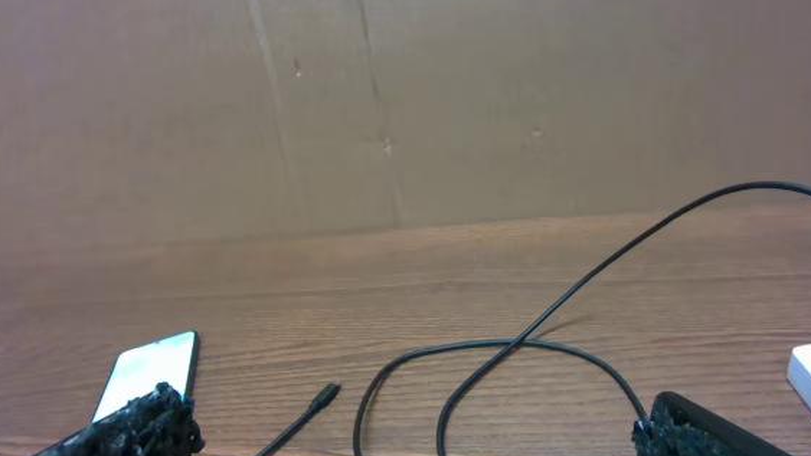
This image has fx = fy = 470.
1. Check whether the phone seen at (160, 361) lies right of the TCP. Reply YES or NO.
NO
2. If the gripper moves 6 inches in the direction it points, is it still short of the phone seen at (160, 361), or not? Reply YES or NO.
YES
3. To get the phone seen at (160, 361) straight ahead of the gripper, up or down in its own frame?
down
